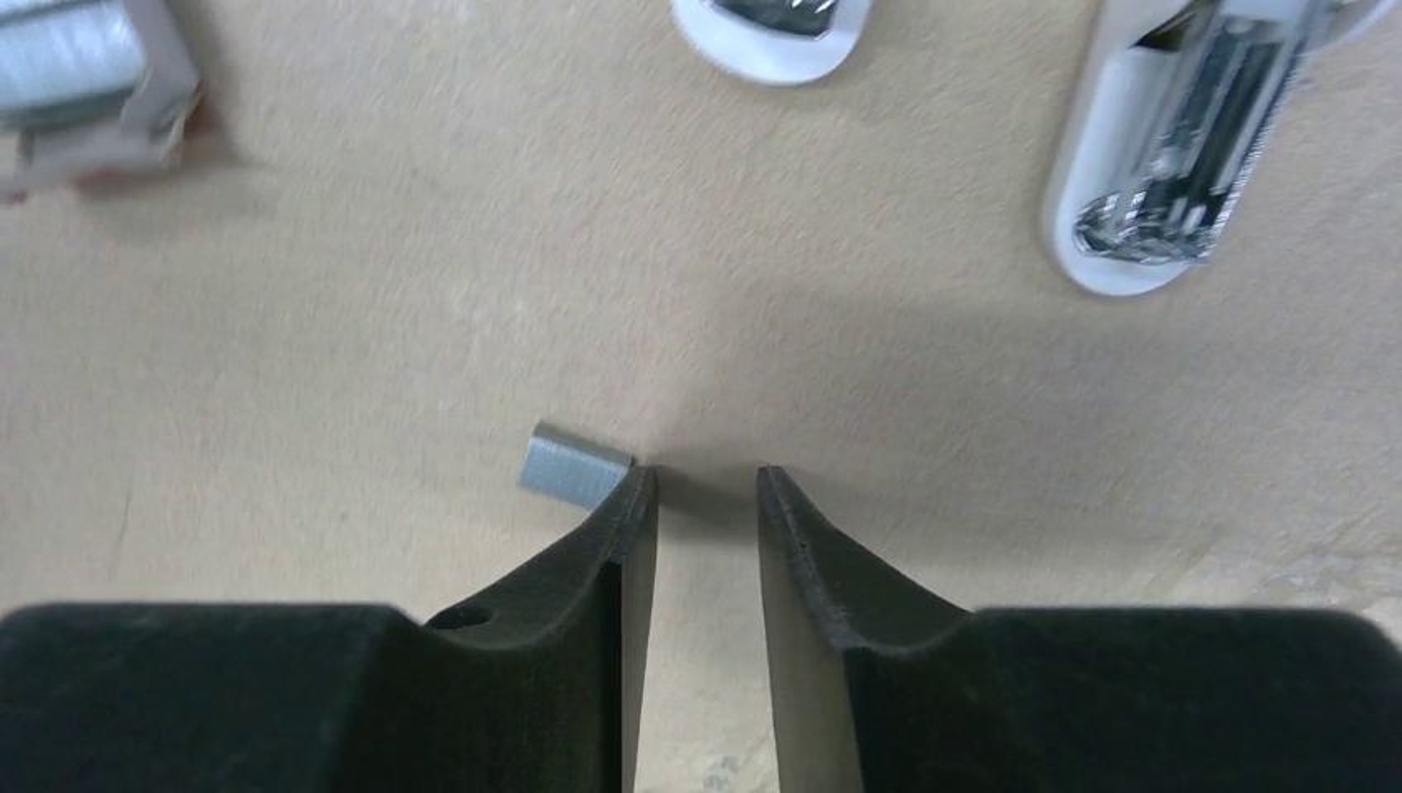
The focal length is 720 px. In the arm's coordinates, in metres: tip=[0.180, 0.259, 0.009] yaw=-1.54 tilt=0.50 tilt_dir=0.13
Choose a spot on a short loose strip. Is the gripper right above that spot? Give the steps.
Short loose strip: pixel (574, 465)
Going straight down, the gripper lands at: (707, 475)
Offset right in the picture ≈ -0.028 m
Offset up in the picture ≈ 0.004 m
Picture right, in the arm's axes = (cos(yaw), sin(yaw)) = (cos(-1.54), sin(-1.54)) = (0.031, -1.000)
Picture up, in the arm's axes = (-sin(yaw), cos(yaw)) = (1.000, 0.031)
Move = offset right · picture right + offset up · picture up = -0.028 · (0.031, -1.000) + 0.004 · (1.000, 0.031) = (0.003, 0.028) m
Goal = tip + move = (0.180, 0.259) + (0.003, 0.028) = (0.183, 0.287) m
Length of the move = √(0.003² + 0.028²) = 0.028 m
Lined up (within 0.02 m)? 0.028 ≥ 0.02, so no
